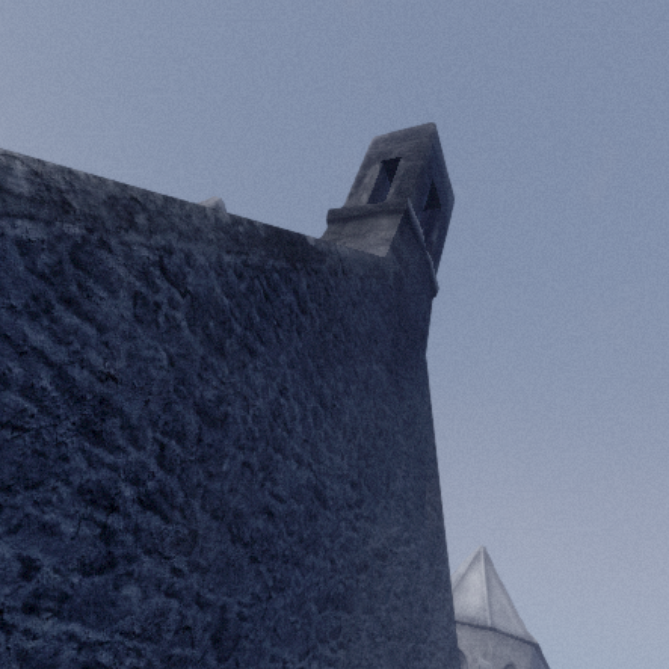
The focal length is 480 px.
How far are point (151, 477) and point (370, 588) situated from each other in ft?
12.7

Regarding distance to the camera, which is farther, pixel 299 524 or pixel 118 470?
pixel 299 524

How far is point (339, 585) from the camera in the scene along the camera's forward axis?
497 centimetres

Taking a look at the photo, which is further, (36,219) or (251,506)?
(251,506)

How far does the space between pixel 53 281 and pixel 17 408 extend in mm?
606

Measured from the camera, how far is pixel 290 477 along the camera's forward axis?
416 cm

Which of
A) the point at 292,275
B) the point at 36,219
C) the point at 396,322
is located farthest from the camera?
the point at 396,322

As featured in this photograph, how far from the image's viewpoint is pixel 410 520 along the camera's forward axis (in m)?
6.67

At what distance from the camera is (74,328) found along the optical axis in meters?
2.41

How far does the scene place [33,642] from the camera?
2129 millimetres

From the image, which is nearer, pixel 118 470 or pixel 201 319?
pixel 118 470

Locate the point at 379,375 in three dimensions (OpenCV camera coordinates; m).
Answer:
(0.58, 0.54, 6.09)

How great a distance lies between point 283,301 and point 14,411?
7.51ft

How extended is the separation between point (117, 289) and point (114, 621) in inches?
70.8

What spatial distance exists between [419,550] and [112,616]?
5.30 metres

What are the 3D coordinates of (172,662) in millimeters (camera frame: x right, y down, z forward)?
(-1019, 2071, 2864)

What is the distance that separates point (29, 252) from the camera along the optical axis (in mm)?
2237

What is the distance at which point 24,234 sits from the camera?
223cm

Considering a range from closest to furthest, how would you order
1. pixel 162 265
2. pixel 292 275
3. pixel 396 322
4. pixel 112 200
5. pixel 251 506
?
pixel 112 200, pixel 162 265, pixel 251 506, pixel 292 275, pixel 396 322

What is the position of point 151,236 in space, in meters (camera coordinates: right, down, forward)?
(-1.04, -0.55, 2.87)

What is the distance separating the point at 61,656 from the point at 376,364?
4.38m

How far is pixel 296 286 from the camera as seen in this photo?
432cm

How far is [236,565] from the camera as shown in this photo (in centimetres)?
345
